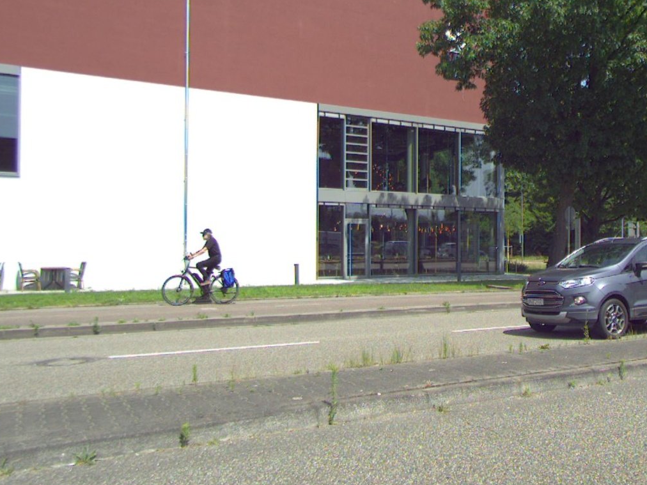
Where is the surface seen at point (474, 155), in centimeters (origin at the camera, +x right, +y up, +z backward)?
(990, 545, -4014)

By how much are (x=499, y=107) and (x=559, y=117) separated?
90.5 inches

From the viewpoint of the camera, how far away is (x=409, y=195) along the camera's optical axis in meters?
28.6

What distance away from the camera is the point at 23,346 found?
9.89 metres

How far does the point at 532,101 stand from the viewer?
20944 mm

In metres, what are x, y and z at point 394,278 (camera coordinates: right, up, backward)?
(2.68, -1.28, -23.48)

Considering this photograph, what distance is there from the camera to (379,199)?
2800 cm

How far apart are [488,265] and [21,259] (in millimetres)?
20203

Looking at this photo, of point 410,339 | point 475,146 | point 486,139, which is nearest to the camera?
point 410,339

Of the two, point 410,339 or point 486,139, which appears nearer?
point 410,339

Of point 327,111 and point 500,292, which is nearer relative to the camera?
point 500,292

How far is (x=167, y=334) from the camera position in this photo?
11259 mm

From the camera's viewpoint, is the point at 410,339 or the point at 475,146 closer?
the point at 410,339

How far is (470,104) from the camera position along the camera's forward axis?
30037 millimetres

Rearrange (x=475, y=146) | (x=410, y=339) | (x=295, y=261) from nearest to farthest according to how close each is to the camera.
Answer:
(x=410, y=339) < (x=295, y=261) < (x=475, y=146)

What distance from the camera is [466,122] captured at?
2982 cm

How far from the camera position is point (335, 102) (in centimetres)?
2692

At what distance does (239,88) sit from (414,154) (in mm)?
8351

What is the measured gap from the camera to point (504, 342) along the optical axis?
345 inches

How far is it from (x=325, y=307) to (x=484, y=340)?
19.5ft

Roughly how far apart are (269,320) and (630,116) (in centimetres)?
1469

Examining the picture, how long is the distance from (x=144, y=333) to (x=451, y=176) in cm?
2601

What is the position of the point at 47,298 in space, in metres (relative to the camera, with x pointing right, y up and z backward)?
(-6.19, -1.20, -15.27)
